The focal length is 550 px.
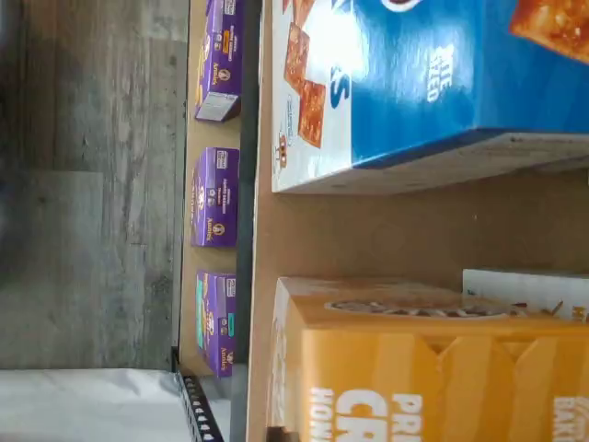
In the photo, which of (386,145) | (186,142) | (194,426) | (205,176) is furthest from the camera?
(186,142)

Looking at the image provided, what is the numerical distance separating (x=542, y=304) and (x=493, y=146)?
16.4cm

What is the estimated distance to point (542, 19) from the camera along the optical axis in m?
0.12

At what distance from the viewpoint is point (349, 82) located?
0.20 meters

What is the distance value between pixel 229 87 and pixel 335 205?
1.615 ft

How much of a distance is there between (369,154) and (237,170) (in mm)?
609

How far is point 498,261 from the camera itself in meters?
0.37

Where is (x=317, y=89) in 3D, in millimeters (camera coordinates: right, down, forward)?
(7, -61, 239)

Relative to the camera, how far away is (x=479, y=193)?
1.207 feet

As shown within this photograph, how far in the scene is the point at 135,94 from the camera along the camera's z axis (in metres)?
1.01

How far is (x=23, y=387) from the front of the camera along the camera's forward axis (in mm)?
897

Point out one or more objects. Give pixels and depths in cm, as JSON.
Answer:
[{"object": "blue box", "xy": [443, 84], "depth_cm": 14.1}]

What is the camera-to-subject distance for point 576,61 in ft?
0.41

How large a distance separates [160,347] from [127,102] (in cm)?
44.5

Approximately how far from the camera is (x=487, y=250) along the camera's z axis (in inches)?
14.48

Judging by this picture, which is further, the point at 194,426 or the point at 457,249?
the point at 194,426

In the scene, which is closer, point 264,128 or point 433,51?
point 433,51

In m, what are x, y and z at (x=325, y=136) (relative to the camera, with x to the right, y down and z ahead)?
(0.010, -0.039, 0.230)
